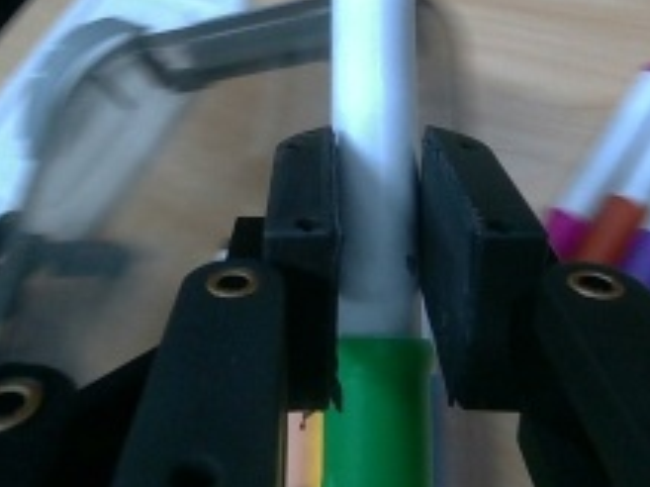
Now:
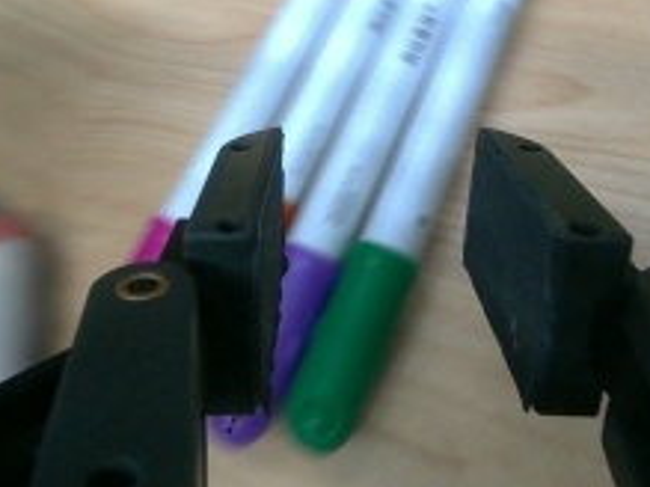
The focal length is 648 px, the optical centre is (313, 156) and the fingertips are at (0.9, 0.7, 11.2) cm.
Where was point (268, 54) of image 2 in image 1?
[623, 121]
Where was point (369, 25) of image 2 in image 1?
out of view
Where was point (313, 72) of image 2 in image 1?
out of view
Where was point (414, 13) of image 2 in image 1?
out of view
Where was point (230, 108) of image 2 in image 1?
[601, 150]
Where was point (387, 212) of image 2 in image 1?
out of view
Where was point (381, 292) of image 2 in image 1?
out of view
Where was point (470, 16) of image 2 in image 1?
out of view
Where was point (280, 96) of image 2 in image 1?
[634, 147]
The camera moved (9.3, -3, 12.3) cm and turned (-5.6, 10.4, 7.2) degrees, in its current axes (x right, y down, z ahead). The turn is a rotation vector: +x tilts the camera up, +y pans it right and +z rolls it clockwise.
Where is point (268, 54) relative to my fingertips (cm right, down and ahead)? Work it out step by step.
Match in image 1: (623, 121)
Lens distortion: small
Corrected for the turn = (623, 121) rotated by (5.6, -10.4, -7.2) degrees = (482, 32)
Disparity in x = 482 − 268 = 214 px
Pixels from centre = 482 − 313 = 169 px
Depth = (focal length × move right − pixels from centre × move ahead) / disparity = (648 × 9.3 − 169 × 12.3) / 214 = (6026.4 − 2078.7) / 214 = 3947.7 / 214 = 18.4 cm
Right of the camera = (x − centre x) × depth / focal length = (268 − 313) × 18.4 / 648 = -1.3 cm
Down from the camera = (y − centre y) × depth / focal length = (54 − 156) × 18.4 / 648 = -2.9 cm
Offset = (right, down, depth) − fingertips = (-1.3, -2.9, 18.4) − (0.9, 0.7, 11.2) = (-2.2, -3.6, 7.2) cm
Between the fingers? no
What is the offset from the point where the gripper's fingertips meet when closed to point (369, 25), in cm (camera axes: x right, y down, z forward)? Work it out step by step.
Match in image 1: out of view, so can't triangulate
Depth ≈ 17.4 cm
Right of the camera = (x − centre x) × depth / focal length = (369 − 313) × 17.4 / 648 = 1.5 cm
Down from the camera = (y − centre y) × depth / focal length = (25 − 156) × 17.4 / 648 = -3.5 cm
Offset = (right, down, depth) − fingertips = (1.5, -3.5, 17.4) − (0.9, 0.7, 11.2) = (0.6, -4.2, 6.2) cm
Between the fingers? no
